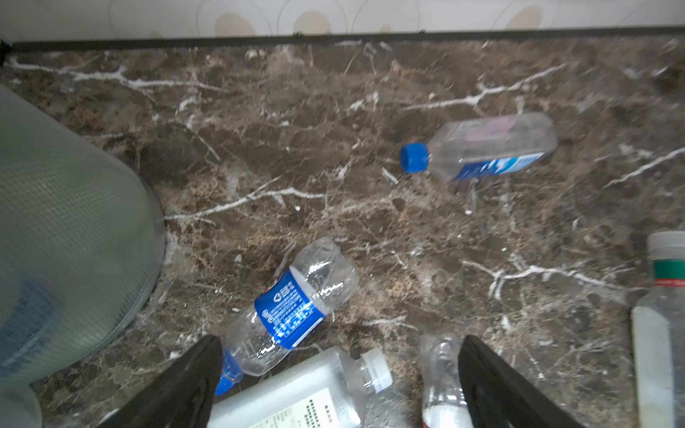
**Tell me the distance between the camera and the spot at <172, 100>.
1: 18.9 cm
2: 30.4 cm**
2

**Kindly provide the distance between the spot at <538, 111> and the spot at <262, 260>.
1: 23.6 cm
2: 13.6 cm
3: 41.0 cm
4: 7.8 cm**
3

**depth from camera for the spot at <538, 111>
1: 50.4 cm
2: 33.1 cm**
2

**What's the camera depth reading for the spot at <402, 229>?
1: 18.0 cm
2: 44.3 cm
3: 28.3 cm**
3

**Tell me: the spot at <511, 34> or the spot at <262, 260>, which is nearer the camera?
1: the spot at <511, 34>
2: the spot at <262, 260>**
2

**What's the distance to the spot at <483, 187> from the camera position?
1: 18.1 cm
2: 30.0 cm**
2

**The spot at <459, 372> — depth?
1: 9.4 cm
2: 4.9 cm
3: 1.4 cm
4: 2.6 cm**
1

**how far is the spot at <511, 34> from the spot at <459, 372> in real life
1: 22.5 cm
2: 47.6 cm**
2

